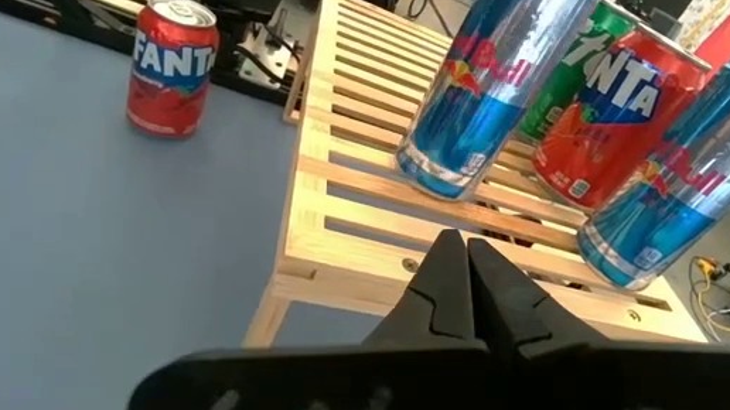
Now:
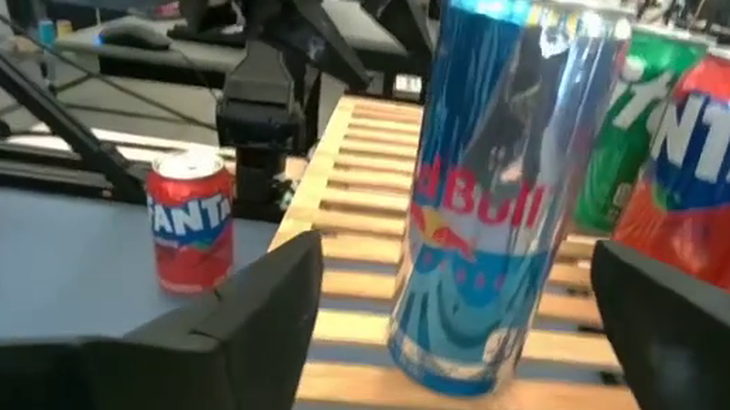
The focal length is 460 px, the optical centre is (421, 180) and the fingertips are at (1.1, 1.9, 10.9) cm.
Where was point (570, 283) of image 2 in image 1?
[509, 163]
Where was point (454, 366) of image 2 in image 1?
[444, 170]
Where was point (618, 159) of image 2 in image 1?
[558, 86]
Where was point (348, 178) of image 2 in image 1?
[347, 56]
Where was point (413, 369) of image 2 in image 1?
[416, 171]
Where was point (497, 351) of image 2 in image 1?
[471, 167]
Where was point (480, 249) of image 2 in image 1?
[485, 92]
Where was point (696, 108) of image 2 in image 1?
[624, 59]
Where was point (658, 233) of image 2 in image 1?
[578, 137]
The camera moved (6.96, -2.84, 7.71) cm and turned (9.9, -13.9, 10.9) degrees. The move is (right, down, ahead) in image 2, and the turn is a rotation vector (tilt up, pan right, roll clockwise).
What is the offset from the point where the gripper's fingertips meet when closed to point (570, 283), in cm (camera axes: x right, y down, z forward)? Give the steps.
Same point in image 1: (509, 163)
Lens distortion: small
Corrected for the turn = (509, 163) rotated by (-9.9, 13.9, -10.9) degrees = (636, 215)
Parallax in y = 215 - 283 = -68 px
Pixels from centre = 215 - 180 = 35 px
Depth = (focal length × move down - pixels from centre × move ahead) / parallax = (460 × (-2.84) - 35 × 7.71) / (-68) = (-1306.4 - 269.85) / (-68) = -1576.25 / (-68) = 23.2 cm
Right of the camera = (x - centre x) × depth / focal length = (570 - 421) × 23.2 / 460 = 7.5 cm
Down from the camera = (y - centre y) × depth / focal length = (283 - 180) × 23.2 / 460 = 5.2 cm
Offset = (right, down, depth) - fingertips = (7.5, 5.2, 23.2) - (1.1, 1.9, 10.9) = (6.4, 3.3, 12.3) cm
Between the fingers? no
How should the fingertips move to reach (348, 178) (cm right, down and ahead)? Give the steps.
Same point in image 1: (347, 56)
Lens distortion: small
Corrected for the turn = (347, 56) rotated by (-9.9, 13.9, -10.9) degrees = (446, 144)
Parallax in x = 446 - 348 = 98 px
Pixels from centre = 446 - 421 = 25 px
Depth = (focal length × move right - pixels from centre × move ahead) / parallax = (460 × 6.96 - 25 × 7.71) / 98 = (3201.6 - 192.75) / 98 = 3008.85 / 98 = 30.7 cm
Right of the camera = (x - centre x) × depth / focal length = (348 - 421) × 30.7 / 460 = -4.9 cm
Down from the camera = (y - centre y) × depth / focal length = (178 - 180) × 30.7 / 460 = -0.1 cm
Offset = (right, down, depth) - fingertips = (-4.9, -0.1, 30.7) - (1.1, 1.9, 10.9) = (-6.0, -2.0, 19.8) cm
Between the fingers? no
